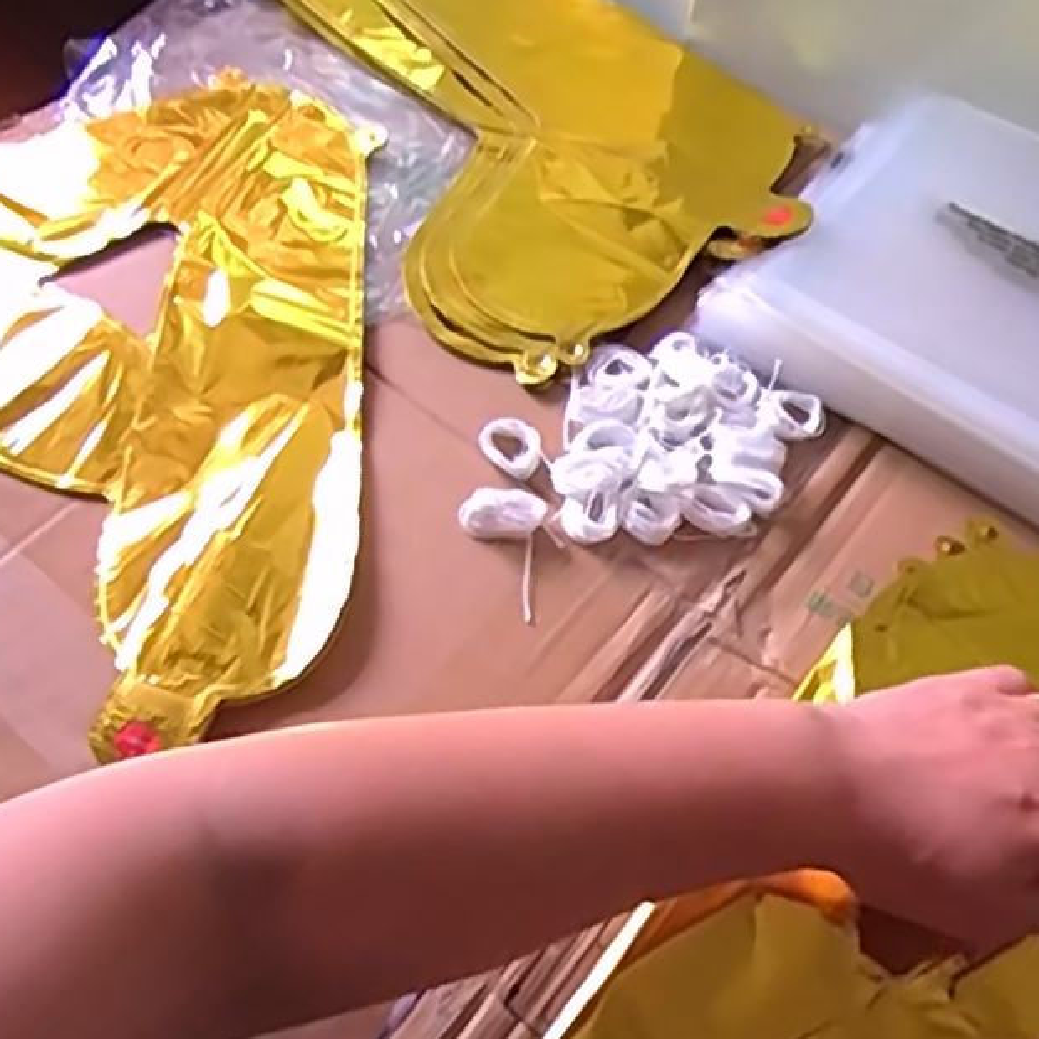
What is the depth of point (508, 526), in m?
0.463
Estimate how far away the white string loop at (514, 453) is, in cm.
50.3
